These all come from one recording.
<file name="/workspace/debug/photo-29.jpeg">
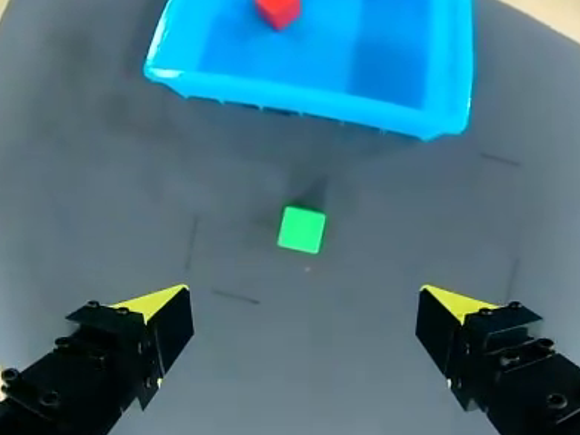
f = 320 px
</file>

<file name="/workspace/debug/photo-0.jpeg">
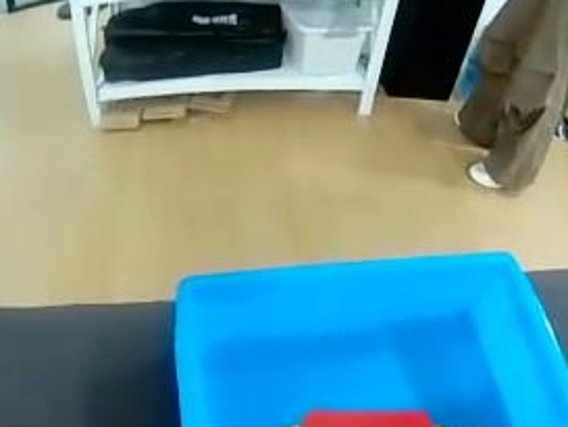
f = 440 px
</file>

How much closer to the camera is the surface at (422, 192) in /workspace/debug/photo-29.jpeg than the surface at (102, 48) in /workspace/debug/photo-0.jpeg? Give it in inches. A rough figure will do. 50 inches
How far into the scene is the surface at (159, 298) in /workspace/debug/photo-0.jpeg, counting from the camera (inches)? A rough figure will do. 45 inches
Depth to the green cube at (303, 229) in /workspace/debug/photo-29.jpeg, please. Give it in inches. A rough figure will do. 9 inches
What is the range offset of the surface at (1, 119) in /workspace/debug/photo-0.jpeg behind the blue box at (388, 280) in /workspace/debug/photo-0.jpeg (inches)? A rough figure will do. 56 inches
